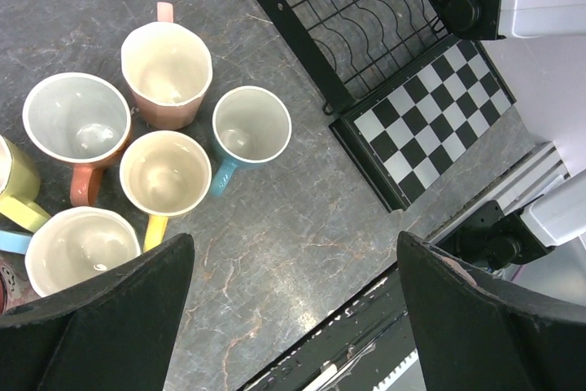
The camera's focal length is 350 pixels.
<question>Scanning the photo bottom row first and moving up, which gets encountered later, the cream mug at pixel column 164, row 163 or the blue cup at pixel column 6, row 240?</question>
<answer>the cream mug</answer>
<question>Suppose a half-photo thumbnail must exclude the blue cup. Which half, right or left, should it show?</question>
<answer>right</answer>
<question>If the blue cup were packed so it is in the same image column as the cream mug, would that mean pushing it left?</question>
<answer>no</answer>
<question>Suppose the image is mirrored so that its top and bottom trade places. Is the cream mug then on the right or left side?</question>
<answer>left</answer>
